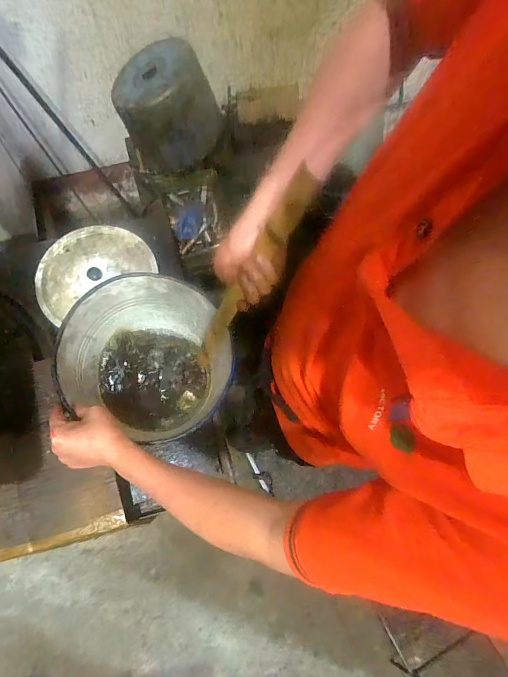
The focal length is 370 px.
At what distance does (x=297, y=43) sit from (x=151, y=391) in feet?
4.249

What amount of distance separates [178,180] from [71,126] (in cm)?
47.9

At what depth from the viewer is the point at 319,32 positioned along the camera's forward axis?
132.8 centimetres

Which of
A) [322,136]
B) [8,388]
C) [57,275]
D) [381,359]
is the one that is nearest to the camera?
[381,359]

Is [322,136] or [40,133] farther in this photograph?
[40,133]

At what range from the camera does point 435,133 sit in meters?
0.258

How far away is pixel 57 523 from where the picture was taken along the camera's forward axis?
0.562 meters

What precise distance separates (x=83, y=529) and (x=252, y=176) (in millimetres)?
1013

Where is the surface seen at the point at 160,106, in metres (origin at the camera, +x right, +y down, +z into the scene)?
(-0.229, -0.534, 0.913)

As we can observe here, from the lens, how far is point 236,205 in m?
1.116

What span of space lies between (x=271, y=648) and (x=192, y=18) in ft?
6.456

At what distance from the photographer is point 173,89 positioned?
91.4cm

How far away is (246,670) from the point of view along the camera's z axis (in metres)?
1.130

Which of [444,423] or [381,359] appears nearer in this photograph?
[444,423]

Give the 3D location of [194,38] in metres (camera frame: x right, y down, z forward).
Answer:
(-0.190, -0.877, 1.192)

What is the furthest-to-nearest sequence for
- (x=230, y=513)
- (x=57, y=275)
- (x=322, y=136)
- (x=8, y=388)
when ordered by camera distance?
(x=57, y=275) → (x=8, y=388) → (x=322, y=136) → (x=230, y=513)

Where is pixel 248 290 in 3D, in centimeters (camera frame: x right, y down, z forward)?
(-1.1, -5.4, 45.4)

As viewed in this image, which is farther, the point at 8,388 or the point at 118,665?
the point at 118,665

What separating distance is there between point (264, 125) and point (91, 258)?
65.9 cm

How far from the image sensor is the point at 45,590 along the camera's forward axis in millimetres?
1103

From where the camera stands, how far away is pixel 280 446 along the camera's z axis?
28.98 inches

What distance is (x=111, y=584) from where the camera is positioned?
1.145 metres

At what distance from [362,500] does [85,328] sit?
0.454m
